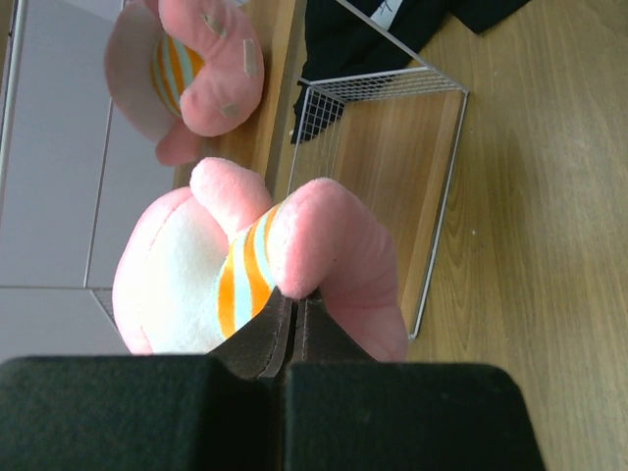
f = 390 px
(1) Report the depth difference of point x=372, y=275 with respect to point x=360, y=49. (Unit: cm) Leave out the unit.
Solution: -38.6
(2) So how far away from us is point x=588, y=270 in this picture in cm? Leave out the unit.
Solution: 34.3
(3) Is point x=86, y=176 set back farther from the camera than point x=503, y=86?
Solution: Yes
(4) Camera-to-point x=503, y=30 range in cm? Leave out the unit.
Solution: 41.9
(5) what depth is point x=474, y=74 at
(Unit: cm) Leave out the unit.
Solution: 44.0
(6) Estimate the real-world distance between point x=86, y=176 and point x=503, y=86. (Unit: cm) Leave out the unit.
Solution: 61.8
